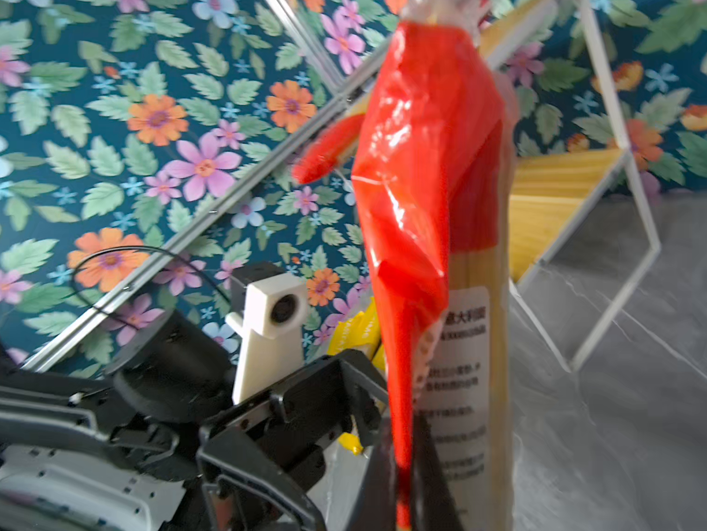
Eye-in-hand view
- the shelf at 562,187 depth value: 0.327 m
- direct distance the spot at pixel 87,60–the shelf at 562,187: 0.868 m
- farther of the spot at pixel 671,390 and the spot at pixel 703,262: the spot at pixel 703,262
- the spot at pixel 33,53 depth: 0.648 m
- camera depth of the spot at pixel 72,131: 0.676 m
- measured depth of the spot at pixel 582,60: 0.395 m
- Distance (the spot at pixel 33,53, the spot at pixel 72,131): 0.128 m
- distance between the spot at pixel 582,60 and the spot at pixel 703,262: 0.300 m
